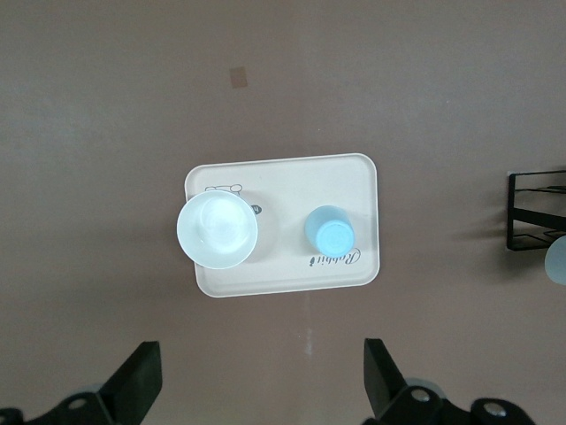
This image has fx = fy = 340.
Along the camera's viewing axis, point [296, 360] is 607mm out.
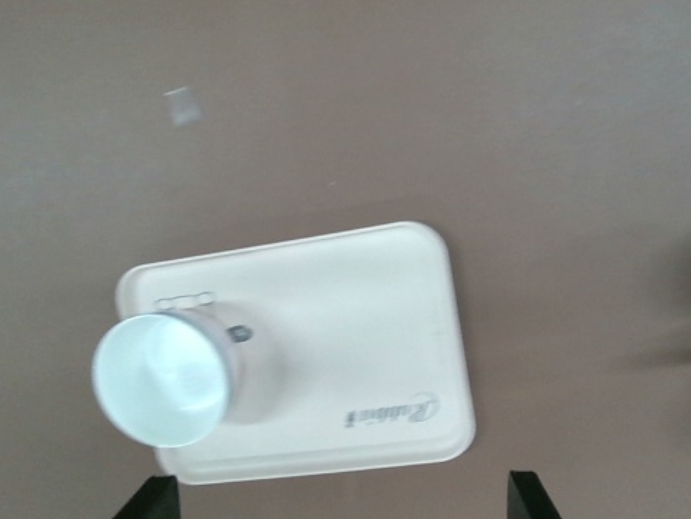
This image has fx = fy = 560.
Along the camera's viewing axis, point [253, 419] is 529mm out.
